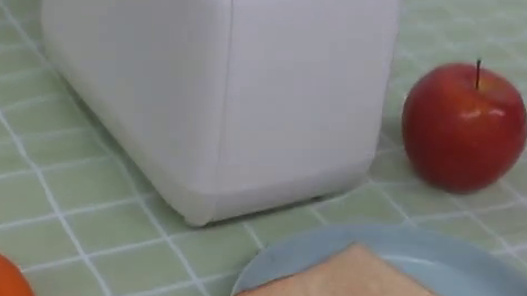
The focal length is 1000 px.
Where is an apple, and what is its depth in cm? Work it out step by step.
Pixel: (465, 108)
Edges: (458, 63), (472, 191)
Size in pixels = √((472 - 458)² + (191 - 63)²) = 129 px
True size ≈ 8.2 cm
Distance = focal length × true size / size in pixels = 1000 × 8.2 / 129 = 63.6 cm
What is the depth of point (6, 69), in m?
0.694
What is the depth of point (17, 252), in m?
0.529
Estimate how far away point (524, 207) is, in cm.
64.7
